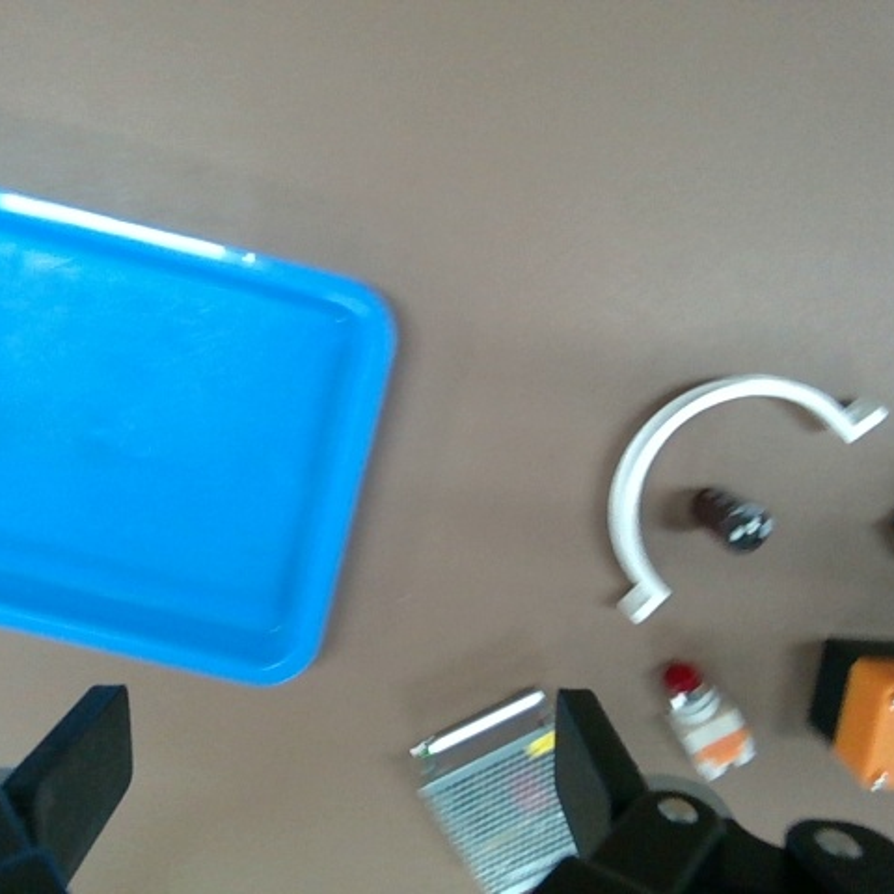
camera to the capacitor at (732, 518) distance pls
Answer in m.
roughly 0.430m

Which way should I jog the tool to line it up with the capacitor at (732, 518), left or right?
right

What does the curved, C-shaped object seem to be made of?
White plastic, by the look of it

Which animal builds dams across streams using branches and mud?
The beaver

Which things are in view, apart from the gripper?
A blue tray, a white C-shaped piece, a small dark cylinder, a red-capped bottle, a clear striped item and an orange and black object.

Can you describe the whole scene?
A blue tray sits on the left of a plain brownish-grey surface, and several small objects are scattered on the right and near the bottom. These include a white curved piece, a dark cylinder, a small bottle with a red cap, a clear striped item and an orange and black object. Black gripper fingers reach in from the bottom of the view.

